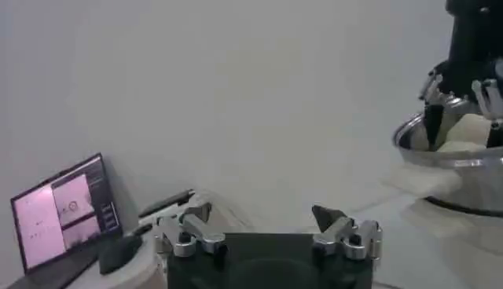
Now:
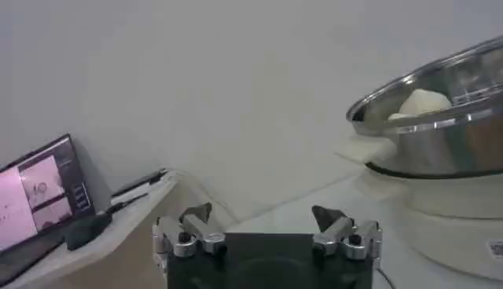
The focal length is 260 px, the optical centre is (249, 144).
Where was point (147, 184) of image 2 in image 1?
[175, 205]
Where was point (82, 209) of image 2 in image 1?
[110, 228]
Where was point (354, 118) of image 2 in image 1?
[400, 144]
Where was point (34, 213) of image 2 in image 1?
[63, 231]
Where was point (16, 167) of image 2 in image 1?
[49, 185]
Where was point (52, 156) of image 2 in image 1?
[83, 175]
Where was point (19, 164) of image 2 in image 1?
[52, 182]
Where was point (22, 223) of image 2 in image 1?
[52, 241]
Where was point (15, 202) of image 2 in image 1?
[46, 219]
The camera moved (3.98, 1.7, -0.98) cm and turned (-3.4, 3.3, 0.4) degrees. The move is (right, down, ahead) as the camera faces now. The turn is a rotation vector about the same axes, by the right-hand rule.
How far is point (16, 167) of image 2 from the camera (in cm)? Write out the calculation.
Match in image 1: (49, 185)
Lens distortion: small
Corrected for the turn = (49, 185) rotated by (3.4, -3.3, -0.4) degrees = (26, 172)
Disparity in x = 26 − 16 = 10 px
Pixels from centre = 26 − 249 = -223 px
Depth = (focal length × move right − pixels from centre × move ahead) / disparity = (260 × 3.98 − (-223) × (-0.98)) / 10 = (1034.8 − 218.54) / 10 = 816.26 / 10 = 81.6 cm
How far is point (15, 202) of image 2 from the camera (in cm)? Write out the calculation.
Match in image 1: (46, 219)
Lens distortion: small
Corrected for the turn = (46, 219) rotated by (3.4, -3.3, -0.4) degrees = (25, 207)
Disparity in x = 25 − 15 = 10 px
Pixels from centre = 25 − 249 = -224 px
Depth = (focal length × move right − pixels from centre × move ahead) / disparity = (260 × 3.98 − (-224) × (-0.98)) / 10 = (1034.8 − 219.52) / 10 = 815.28 / 10 = 81.5 cm
